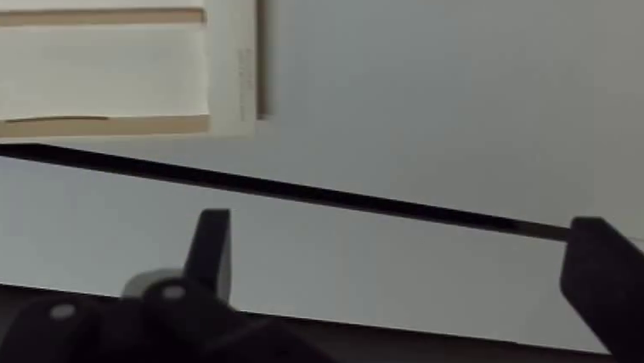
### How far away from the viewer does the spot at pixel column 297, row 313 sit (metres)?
0.664

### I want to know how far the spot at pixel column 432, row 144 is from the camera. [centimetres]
54.9

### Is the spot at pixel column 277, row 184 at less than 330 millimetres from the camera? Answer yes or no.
no

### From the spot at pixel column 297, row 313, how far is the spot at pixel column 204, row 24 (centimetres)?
34.3

